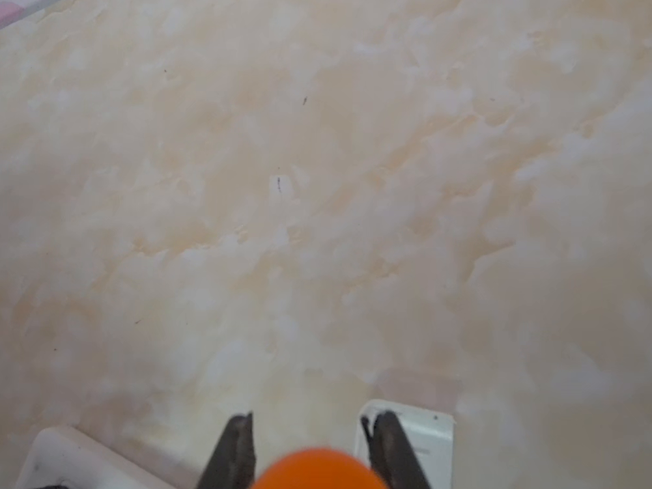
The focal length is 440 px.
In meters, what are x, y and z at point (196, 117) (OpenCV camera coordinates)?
(-0.079, -0.073, 0.256)

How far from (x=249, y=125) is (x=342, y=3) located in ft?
0.293

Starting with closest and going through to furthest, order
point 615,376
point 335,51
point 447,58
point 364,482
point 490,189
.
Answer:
1. point 364,482
2. point 615,376
3. point 490,189
4. point 447,58
5. point 335,51

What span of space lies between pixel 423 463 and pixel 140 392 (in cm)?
13.4

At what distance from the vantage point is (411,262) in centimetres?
19.9

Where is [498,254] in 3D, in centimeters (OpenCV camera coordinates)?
(7.3, 0.3, 19.0)

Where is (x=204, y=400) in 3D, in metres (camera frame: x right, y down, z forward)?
(-0.056, 0.066, 0.208)

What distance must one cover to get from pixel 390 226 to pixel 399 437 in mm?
126

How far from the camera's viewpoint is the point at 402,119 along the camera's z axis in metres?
0.219

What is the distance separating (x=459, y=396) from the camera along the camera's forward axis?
0.593 ft

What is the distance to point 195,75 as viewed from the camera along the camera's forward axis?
0.266m

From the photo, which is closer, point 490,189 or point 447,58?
point 490,189

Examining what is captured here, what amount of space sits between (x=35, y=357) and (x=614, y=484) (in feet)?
0.883

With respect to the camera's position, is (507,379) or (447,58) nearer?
(507,379)

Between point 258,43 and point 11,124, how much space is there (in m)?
0.196

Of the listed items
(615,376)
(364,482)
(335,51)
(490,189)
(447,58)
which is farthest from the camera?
(335,51)

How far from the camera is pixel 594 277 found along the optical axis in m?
0.179

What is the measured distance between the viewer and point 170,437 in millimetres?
208

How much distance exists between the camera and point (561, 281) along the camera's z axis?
18.1cm

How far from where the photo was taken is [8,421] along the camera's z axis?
0.235 metres

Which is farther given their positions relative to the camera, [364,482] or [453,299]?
[453,299]

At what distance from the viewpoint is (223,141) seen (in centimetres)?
24.5

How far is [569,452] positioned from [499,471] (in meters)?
0.025
